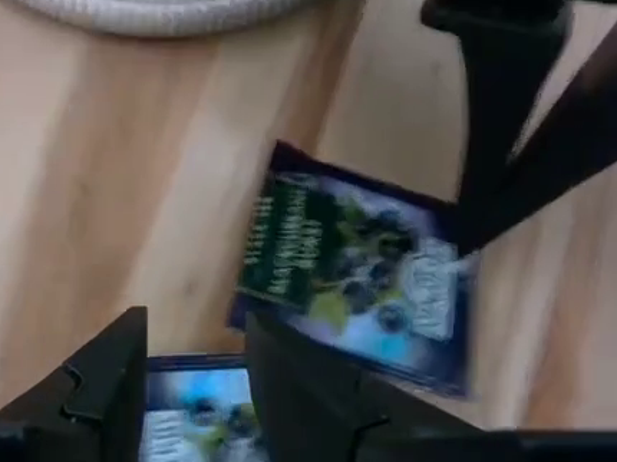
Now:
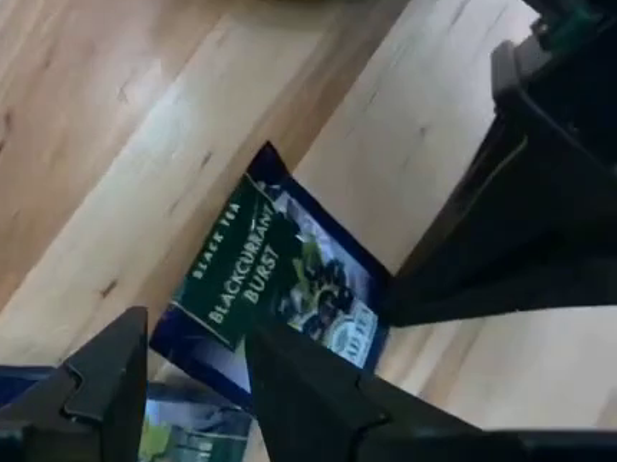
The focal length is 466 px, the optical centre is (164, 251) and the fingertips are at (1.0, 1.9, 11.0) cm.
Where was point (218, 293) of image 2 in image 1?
[272, 270]
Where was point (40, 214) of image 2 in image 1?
[122, 247]
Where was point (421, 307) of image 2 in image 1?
[487, 221]
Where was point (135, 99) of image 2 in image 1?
[169, 138]
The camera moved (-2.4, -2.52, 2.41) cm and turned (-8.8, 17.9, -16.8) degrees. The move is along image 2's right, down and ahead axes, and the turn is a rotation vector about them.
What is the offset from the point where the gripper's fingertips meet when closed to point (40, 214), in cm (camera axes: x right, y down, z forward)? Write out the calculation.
Match in image 1: (122, 247)
Lens distortion: small
With the camera's turn undone = (122, 247) rotated by (8.8, -17.9, 16.8) degrees = (-20, 136)
Shift in y = 136 − 214 = -78 px
Pixels from centre = 136 − 251 = -115 px
Depth = (focal length × move down − pixels from centre × move ahead) / shift = (466 × (-2.52) − (-115) × 2.41) / (-78) = (-1174.32 − (-277.15)) / (-78) = -897.17 / (-78) = 11.5 cm
Right of the camera = (x − centre x) × depth / focal length = (40 − 164) × 11.5 / 466 = -3.1 cm
Down from the camera = (y − centre y) × depth / focal length = (214 − 251) × 11.5 / 466 = -0.9 cm
Offset = (right, down, depth) − fingertips = (-3.1, -0.9, 11.5) − (1.0, 1.9, 11.0) = (-4.1, -2.8, 0.5) cm
Between the fingers? no
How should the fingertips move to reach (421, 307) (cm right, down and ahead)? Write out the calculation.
Match in image 1: (487, 221)
Lens distortion: small
With the camera's turn undone = (487, 221) rotated by (8.8, -17.9, 16.8) degrees = (313, 221)
Shift in x = 313 − 421 = -108 px
Pixels from centre = 313 − 164 = 149 px
Depth = (focal length × move right − pixels from centre × move ahead) / shift = (466 × (-2.4) − 149 × 2.41) / (-108) = (-1118.4 − 359.09) / (-108) = -1477.49 / (-108) = 13.7 cm
Right of the camera = (x − centre x) × depth / focal length = (421 − 164) × 13.7 / 466 = 7.6 cm
Down from the camera = (y − centre y) × depth / focal length = (307 − 251) × 13.7 / 466 = 1.6 cm
Offset = (right, down, depth) − fingertips = (7.6, 1.6, 13.7) − (1.0, 1.9, 11.0) = (6.6, -0.3, 2.7) cm
Between the fingers? no
